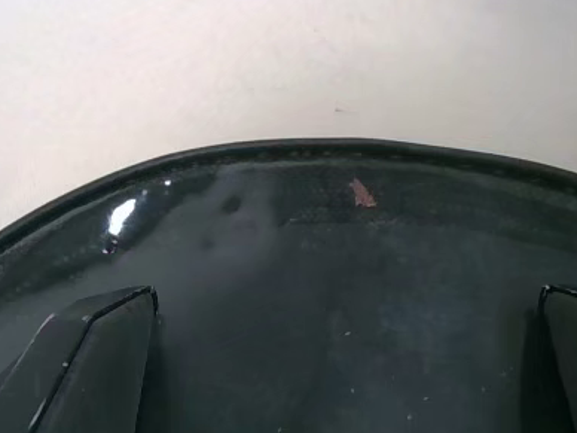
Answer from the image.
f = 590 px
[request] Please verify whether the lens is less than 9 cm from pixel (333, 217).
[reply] No
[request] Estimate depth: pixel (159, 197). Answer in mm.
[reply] Around 115 mm.
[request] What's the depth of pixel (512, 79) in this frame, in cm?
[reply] 14.7 cm.
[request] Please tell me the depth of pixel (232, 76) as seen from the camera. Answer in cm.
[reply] 15.0 cm, roughly.
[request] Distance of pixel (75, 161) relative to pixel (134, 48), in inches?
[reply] ~1.5 in
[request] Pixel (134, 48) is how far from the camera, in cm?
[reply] Approximately 15.7 cm.
